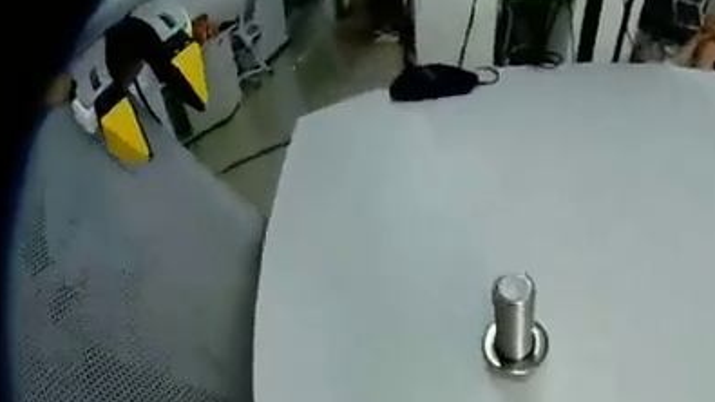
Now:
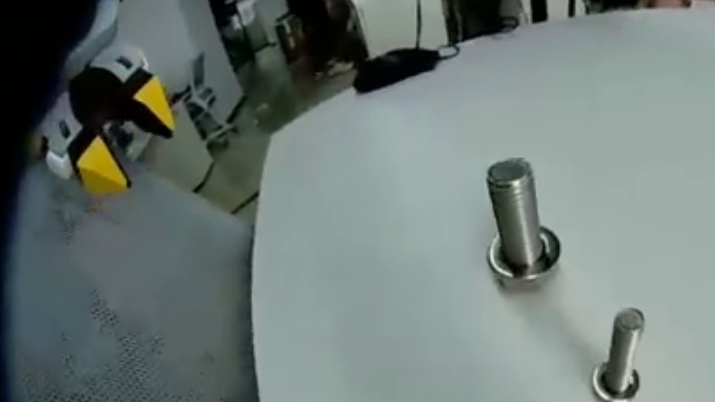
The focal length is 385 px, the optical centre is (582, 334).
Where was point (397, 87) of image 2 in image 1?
[430, 105]
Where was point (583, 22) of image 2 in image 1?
[625, 72]
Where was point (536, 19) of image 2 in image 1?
[581, 56]
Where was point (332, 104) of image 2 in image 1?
[364, 102]
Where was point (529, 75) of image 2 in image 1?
[560, 126]
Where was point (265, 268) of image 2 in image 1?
[269, 276]
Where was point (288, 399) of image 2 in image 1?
out of view
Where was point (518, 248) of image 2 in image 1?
[510, 348]
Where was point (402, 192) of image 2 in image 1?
[413, 237]
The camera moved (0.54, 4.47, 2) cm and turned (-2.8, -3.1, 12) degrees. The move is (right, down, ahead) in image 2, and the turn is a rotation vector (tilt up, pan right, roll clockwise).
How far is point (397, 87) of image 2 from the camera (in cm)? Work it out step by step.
Match in image 1: (430, 105)
Lens distortion: too large to triangulate
Depth by eye ≈ 34.9 cm
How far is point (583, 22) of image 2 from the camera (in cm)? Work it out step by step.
Match in image 1: (625, 72)
Lens distortion: too large to triangulate
Depth by eye ≈ 45.0 cm
